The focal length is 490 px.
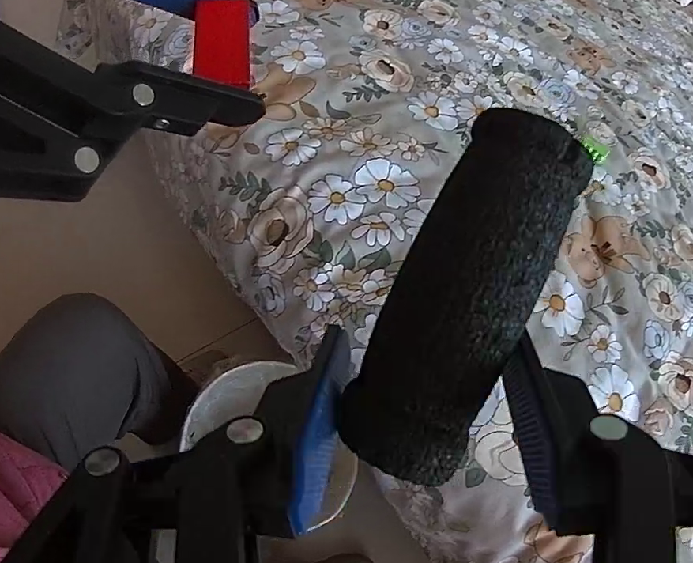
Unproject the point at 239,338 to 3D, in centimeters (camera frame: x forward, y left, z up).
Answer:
(100.9, 22.7, -12.3)

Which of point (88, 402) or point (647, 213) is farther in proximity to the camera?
point (647, 213)

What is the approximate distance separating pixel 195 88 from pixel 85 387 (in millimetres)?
461

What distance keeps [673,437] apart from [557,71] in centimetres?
66.2

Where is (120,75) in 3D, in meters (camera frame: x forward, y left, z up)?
(0.121, 0.068, 0.056)

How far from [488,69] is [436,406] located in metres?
0.75

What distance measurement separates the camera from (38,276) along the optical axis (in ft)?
3.21

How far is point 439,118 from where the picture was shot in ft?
2.08

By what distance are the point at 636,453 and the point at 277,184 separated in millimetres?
509

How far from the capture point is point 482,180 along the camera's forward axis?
0.10 m

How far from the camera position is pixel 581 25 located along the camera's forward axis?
36.23 inches

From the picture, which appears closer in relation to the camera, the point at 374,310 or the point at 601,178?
the point at 374,310

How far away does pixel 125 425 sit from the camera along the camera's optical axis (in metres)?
0.56

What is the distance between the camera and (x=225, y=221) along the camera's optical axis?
1.879 ft

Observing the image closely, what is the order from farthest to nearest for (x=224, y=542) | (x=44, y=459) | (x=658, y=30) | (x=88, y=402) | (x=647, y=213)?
(x=658, y=30)
(x=647, y=213)
(x=88, y=402)
(x=44, y=459)
(x=224, y=542)

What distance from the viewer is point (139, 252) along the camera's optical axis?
1.06 m

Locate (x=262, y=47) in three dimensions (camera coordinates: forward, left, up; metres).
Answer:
(0.634, 0.130, 0.329)

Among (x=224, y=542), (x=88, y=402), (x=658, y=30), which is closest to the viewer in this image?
(x=224, y=542)

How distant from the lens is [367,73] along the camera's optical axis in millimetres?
651

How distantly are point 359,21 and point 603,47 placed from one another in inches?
23.47

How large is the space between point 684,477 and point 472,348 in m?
0.05

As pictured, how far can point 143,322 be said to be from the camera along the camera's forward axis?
3.222 feet

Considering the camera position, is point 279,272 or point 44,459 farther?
point 279,272
